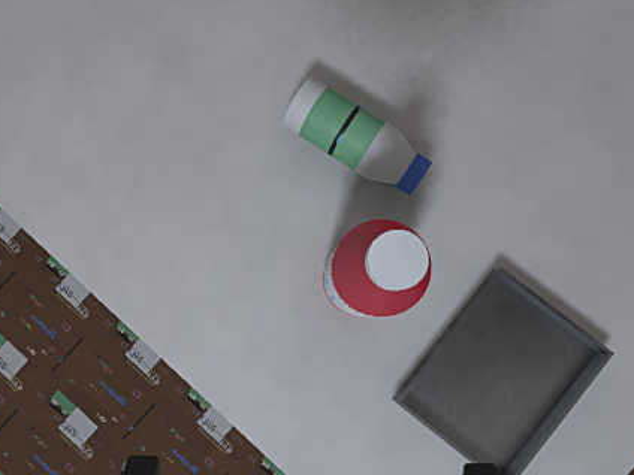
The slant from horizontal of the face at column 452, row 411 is 0°.
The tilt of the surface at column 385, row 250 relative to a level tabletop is 0°.
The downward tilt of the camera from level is 83°.
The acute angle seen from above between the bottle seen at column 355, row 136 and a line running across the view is 33°.
